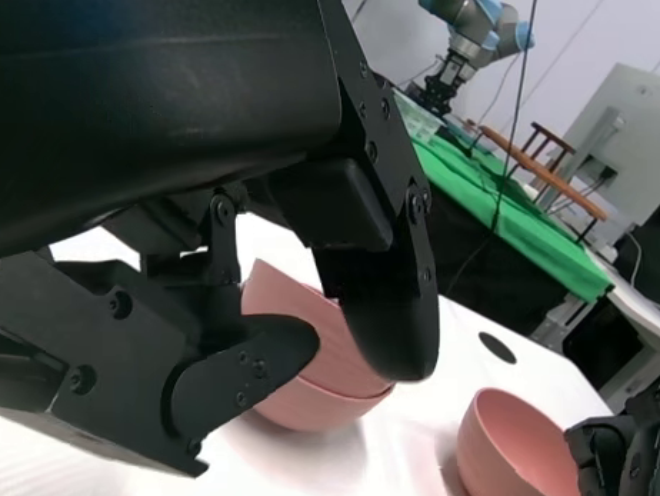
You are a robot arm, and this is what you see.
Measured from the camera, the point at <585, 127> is 2.01 m away.
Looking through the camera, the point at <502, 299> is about 1.23 m away.
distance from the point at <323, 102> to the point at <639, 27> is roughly 2.51 m
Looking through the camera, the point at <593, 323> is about 1.93 m away.
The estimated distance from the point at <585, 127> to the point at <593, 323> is 0.70 m.
